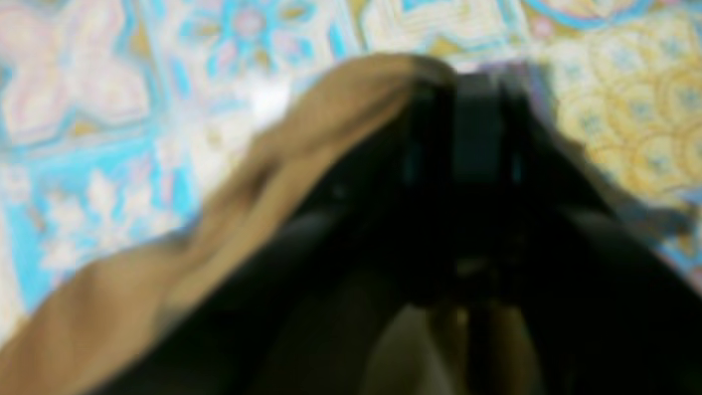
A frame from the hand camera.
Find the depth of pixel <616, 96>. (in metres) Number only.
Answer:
0.264
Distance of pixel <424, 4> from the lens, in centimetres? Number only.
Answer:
28.2
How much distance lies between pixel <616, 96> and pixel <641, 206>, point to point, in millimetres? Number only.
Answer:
60
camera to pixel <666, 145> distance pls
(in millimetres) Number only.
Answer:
259
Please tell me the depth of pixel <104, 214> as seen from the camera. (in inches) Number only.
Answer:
11.8
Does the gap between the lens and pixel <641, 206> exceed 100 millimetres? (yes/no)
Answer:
Yes
